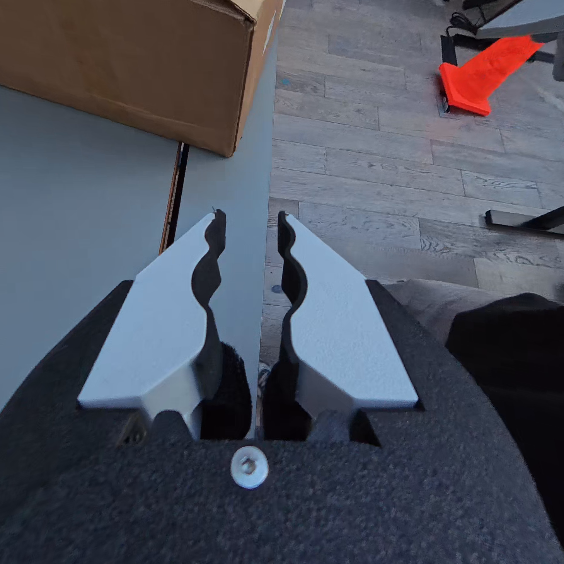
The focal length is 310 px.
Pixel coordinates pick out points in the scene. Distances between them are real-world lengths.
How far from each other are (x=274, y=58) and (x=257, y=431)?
2.405ft

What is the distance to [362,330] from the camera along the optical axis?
8.3cm

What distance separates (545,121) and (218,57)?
2.402 metres

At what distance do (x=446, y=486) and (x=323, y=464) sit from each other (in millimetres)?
19

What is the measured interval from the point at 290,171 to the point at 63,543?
60.52 inches

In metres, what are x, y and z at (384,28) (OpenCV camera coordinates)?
(0.631, -1.597, 1.857)

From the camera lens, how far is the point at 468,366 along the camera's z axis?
28.0 centimetres

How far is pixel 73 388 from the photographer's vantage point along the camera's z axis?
64mm

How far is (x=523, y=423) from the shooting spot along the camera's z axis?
0.588 ft

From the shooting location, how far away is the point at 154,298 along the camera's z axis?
0.282 feet

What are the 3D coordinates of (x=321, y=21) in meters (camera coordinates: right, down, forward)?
(0.229, -1.588, 1.755)

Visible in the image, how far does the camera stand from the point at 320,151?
60.31 inches

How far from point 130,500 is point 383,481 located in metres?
0.038

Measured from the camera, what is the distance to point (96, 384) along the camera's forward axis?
0.065 metres

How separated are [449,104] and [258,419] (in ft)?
6.499

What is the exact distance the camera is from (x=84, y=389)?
0.064 m

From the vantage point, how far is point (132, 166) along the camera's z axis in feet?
1.693

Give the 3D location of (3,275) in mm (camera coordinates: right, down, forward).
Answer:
(-422, -12, 432)

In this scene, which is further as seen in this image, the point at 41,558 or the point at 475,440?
the point at 475,440
